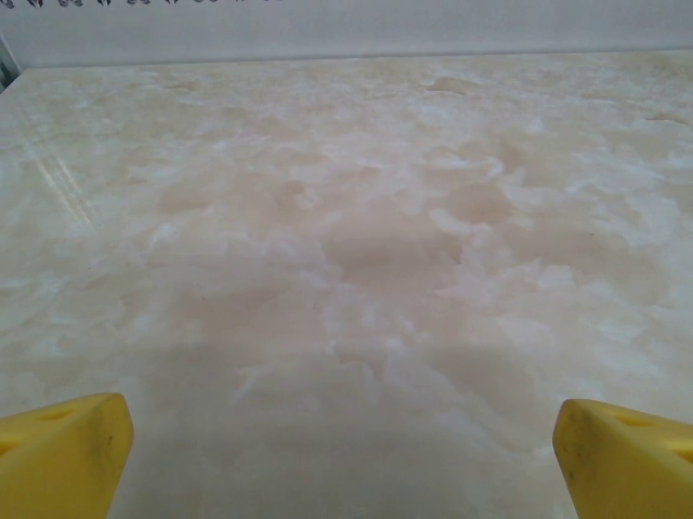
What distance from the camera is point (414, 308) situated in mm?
195

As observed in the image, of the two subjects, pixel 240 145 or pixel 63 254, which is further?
pixel 240 145

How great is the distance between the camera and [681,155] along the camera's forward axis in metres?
0.273

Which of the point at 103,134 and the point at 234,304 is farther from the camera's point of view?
the point at 103,134

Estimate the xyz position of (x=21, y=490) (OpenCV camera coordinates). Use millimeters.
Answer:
(-49, 35, 65)

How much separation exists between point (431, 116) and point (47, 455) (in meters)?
0.302

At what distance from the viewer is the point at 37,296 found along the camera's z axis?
20.3 cm

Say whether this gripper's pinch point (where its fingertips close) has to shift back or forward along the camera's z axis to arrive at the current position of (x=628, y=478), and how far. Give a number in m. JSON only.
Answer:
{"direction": "back", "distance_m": 0.021}

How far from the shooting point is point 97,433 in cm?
8.4

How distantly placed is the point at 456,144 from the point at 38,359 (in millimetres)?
262

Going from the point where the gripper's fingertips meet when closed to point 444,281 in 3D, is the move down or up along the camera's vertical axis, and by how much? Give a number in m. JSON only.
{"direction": "up", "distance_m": 0.025}

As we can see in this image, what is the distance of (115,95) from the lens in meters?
0.346

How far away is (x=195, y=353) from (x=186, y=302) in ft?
0.096

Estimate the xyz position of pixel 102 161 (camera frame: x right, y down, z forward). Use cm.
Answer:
(-15.8, -6.8, 28.2)

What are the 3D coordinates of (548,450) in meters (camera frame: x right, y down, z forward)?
(0.075, 0.067, 0.152)

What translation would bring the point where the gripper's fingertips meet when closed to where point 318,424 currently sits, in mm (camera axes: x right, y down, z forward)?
(-8, 26, 66)

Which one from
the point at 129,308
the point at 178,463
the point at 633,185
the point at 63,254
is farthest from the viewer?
the point at 633,185

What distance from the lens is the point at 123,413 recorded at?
0.094 meters

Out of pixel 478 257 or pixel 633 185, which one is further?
pixel 633 185

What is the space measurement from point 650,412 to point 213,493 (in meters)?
0.164

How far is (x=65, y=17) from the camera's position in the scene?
0.394 metres

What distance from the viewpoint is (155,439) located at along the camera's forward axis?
15.7 centimetres

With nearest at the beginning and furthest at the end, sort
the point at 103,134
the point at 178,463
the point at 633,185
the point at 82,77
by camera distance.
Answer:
the point at 178,463, the point at 633,185, the point at 103,134, the point at 82,77

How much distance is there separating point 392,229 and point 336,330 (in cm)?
7.1

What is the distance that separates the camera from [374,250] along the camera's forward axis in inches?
8.68

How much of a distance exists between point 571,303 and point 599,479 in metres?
0.131

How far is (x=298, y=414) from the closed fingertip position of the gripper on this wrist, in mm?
74
